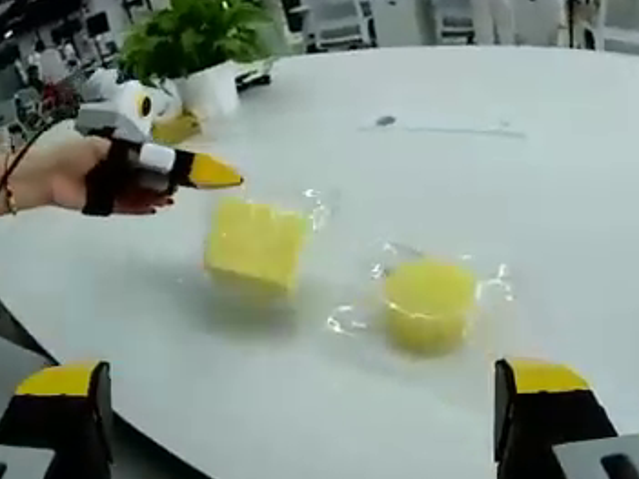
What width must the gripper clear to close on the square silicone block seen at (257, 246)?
0.094 m.
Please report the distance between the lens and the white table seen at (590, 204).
0.362 m.
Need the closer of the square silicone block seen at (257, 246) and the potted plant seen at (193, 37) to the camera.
The square silicone block.
